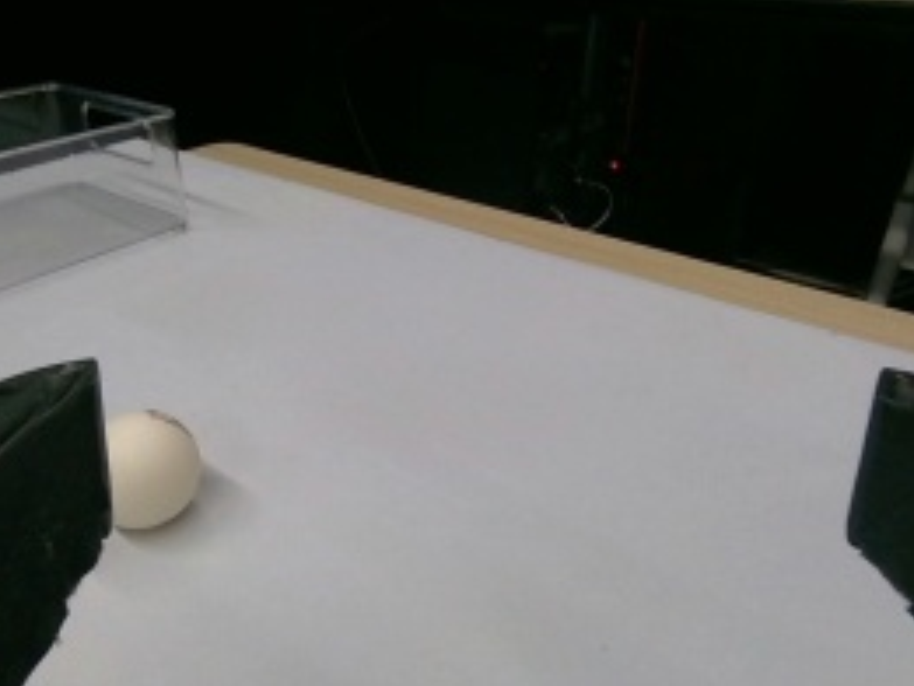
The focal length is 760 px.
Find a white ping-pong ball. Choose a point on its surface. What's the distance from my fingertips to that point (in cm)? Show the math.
Where the fingertips would meet: at (461, 387), depth ≈ 11.2 cm
White ping-pong ball: at (148, 442), depth ≈ 24.4 cm
Forward = object depth - fingertip depth = 24.4 - 11.2 = 13.2 cm
Right of the fingertips ≈ -9.0 cm
Down from the fingertips ≈ 2.8 cm
Distance = sqrt(forward^2 + right^2 + down^2) = sqrt(13.2^2 + (-9.0)^2 + 2.8^2) = 16.2 cm
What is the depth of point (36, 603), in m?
0.07
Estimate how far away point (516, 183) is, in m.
1.53
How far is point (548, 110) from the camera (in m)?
1.49
